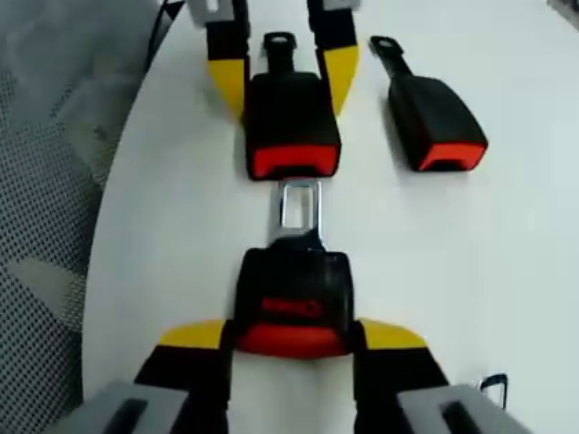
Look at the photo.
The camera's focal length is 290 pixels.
[request] need distance point (270,422) to point (479,332)
In millimetres, please. Digits only.
[reply] 116
[request] At what distance from the camera does point (447,345) appear? In millimetres, please. Digits only.
[reply] 125
[request] How far apart are point (461,171) and point (462,47) in real space, point to point? In millimetres, please. Digits only.
[reply] 193
